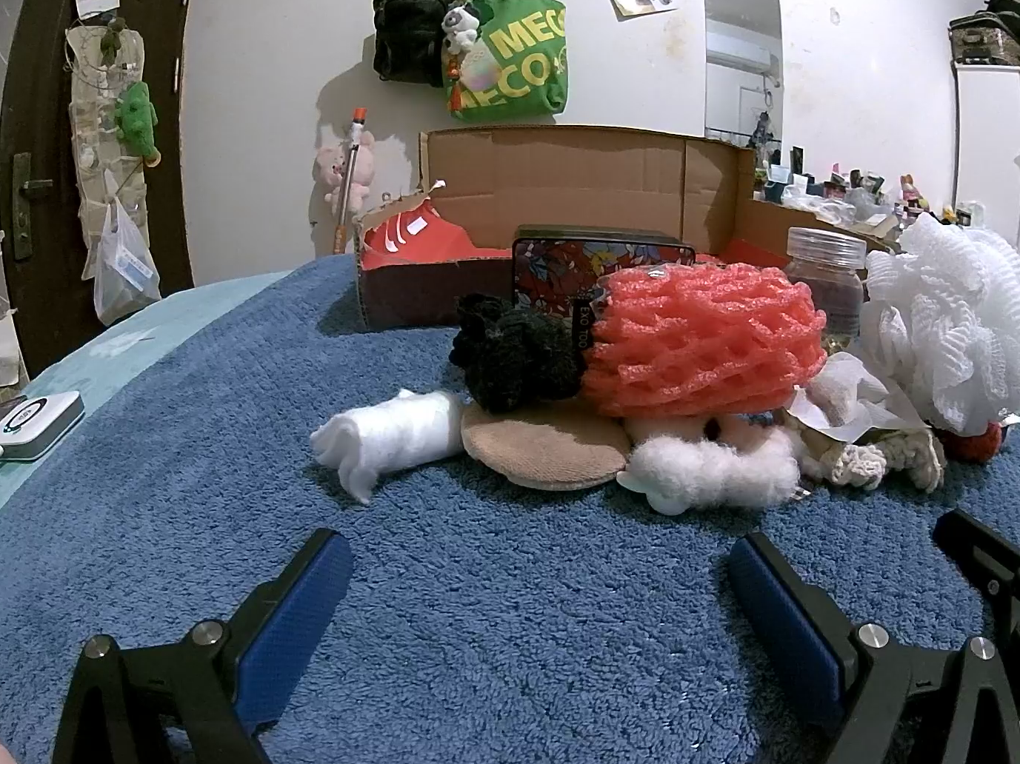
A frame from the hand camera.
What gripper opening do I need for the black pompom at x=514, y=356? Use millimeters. 41 mm
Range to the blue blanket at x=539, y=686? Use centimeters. 7.7 cm
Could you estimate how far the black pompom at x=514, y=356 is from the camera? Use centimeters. 12.7 cm
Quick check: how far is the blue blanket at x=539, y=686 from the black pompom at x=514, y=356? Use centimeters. 8.5 cm
